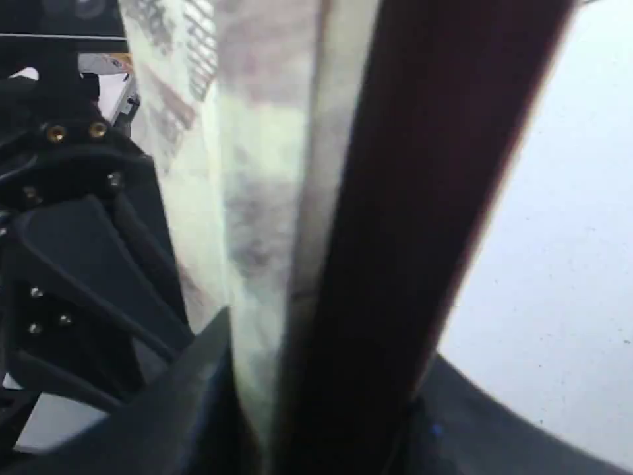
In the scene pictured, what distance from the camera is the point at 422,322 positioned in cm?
7.2

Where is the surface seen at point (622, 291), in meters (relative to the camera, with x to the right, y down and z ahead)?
(0.096, 0.017, 0.192)

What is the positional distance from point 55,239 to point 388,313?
0.117m

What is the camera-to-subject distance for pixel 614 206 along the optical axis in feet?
0.690

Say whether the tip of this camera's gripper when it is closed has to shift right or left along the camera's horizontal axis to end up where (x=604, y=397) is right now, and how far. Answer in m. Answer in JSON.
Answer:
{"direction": "right", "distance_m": 0.087}

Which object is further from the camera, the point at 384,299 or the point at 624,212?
the point at 624,212

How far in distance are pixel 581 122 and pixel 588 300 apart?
7.9 centimetres

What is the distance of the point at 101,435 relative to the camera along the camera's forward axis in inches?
2.81

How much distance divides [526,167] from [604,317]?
8.4 centimetres

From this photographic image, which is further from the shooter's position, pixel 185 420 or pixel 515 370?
pixel 515 370

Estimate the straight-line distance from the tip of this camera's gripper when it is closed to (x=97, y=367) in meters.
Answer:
0.080

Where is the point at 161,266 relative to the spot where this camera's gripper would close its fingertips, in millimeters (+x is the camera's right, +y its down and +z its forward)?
(-40, -15, 40)

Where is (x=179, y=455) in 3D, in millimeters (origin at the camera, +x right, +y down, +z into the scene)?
(-15, 23, 65)

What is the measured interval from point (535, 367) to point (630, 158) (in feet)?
0.266

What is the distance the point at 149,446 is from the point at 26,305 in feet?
0.377

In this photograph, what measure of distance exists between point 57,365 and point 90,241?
3.8cm

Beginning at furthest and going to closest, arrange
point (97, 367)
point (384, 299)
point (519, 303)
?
point (519, 303)
point (97, 367)
point (384, 299)

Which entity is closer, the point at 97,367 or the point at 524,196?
the point at 97,367

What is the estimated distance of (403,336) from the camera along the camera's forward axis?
7.3 centimetres

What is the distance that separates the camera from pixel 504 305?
9.21 inches

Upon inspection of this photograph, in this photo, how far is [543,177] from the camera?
0.246 m

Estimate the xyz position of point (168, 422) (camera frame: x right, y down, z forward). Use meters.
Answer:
(-0.018, 0.022, 0.074)

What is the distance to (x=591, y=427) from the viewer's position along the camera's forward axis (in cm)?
18.3

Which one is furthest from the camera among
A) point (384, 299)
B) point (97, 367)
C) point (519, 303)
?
point (519, 303)

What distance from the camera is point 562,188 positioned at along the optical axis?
235mm

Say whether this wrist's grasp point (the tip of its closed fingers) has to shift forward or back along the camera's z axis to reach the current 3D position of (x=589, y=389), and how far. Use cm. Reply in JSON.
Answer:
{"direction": "forward", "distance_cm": 6.5}

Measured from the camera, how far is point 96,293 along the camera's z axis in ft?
0.507
